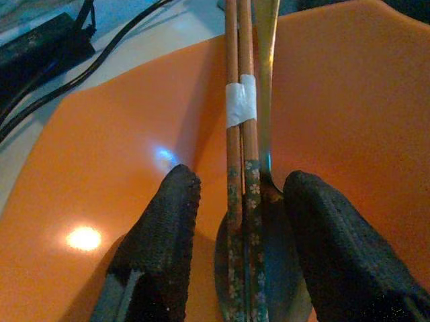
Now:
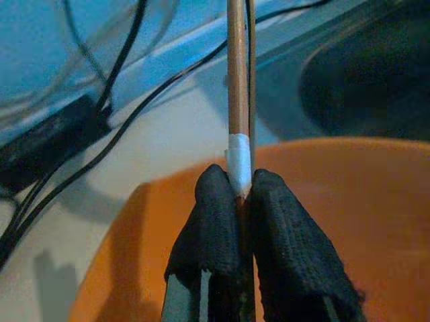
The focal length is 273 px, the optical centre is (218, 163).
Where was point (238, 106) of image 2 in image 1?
moved
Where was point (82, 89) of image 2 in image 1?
[60, 4]
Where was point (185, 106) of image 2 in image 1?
[175, 30]
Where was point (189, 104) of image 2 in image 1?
[179, 27]
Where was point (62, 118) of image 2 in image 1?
[38, 34]
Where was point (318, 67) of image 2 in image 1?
out of view
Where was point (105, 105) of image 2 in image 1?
[87, 23]
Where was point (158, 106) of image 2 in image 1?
[145, 31]
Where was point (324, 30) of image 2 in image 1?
out of view
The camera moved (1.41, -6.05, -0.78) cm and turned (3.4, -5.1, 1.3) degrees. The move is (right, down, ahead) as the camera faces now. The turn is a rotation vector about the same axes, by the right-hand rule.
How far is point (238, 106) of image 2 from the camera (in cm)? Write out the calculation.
Match in image 1: it moved, so can't triangulate
Estimated depth ≈ 9.5 cm
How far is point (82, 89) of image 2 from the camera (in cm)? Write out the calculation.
Match in image 1: (60, 4)
Lens distortion: small
Without the rotation = (60, 4) rotated by (-3.4, 5.1, -1.3) degrees = (92, 35)
Disparity in y = 35 - 89 = -54 px
Pixels from centre = 35 - 163 = -128 px
Depth = (focal length · move down - pixels from centre · move ahead) / disparity = (273 · (-6.05) - (-128) · (-0.78)) / (-54) = (-1651.65 - 99.84) / (-54) = -1751.49 / (-54) = 32.4 cm
